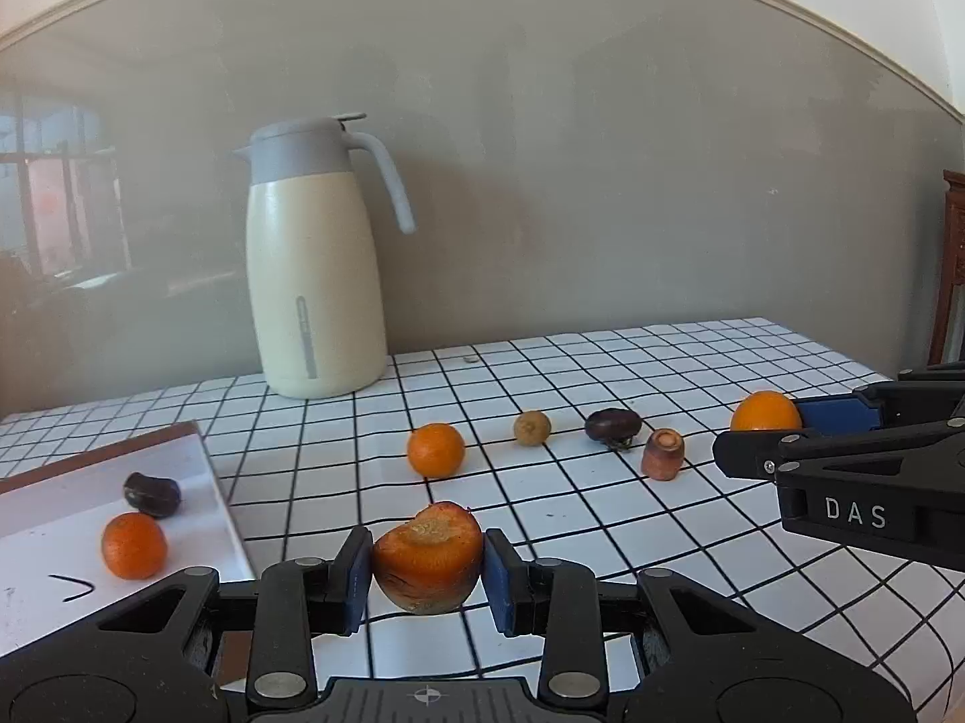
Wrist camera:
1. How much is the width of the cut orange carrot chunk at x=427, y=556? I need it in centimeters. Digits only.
3.4
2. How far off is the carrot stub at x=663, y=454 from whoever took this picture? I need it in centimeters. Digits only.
31.3
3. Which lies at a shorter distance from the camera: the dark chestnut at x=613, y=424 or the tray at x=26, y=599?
tray
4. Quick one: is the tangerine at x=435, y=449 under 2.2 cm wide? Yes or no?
No.
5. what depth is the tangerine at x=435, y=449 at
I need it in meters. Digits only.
0.341
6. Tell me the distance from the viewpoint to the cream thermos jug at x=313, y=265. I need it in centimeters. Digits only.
44.1
